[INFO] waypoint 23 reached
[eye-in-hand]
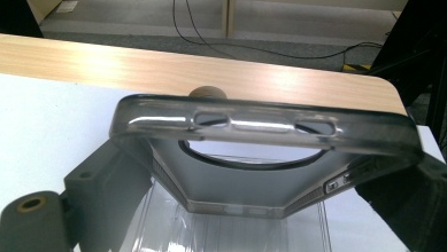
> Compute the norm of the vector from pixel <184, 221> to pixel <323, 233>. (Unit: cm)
11.2 centimeters.
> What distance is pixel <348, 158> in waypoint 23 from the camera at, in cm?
7.4 centimeters.
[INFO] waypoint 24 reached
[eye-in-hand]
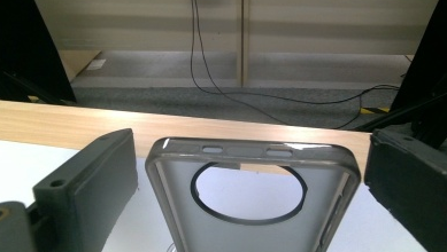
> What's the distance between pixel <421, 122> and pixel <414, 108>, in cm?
15.0 centimeters.
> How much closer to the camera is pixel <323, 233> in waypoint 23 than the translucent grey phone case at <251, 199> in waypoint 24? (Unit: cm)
5.6 centimeters.
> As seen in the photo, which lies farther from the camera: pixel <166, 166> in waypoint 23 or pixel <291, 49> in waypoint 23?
Pixel <291, 49> in waypoint 23.
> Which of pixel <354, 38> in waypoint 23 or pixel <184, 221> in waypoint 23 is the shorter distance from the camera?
Pixel <184, 221> in waypoint 23.
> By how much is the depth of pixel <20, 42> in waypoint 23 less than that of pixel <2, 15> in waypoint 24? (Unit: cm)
65.0 centimeters.
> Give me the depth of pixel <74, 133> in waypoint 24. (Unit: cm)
37.5 centimeters.
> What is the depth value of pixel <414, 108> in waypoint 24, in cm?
105.4 centimeters.
